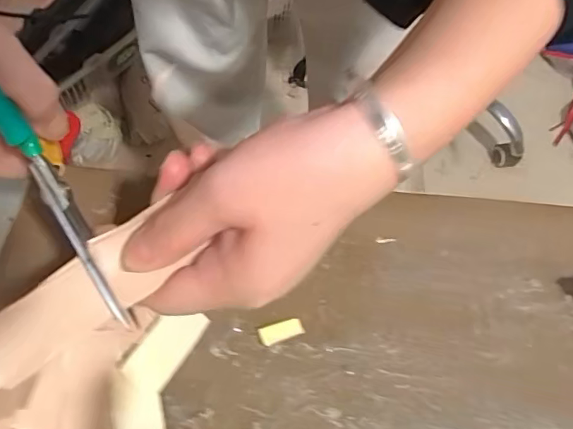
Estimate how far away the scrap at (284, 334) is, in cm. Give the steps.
Opposite edges: (259, 339), (303, 325)
Real span ≈ 2.5 cm
Span in the image = √((303 − 259)² + (339 − 325)²) = 46 px
Focal length ≈ 500 px
Distance = focal length × real span / span in the image = 500 × 2.5 / 46 = 27.2 cm
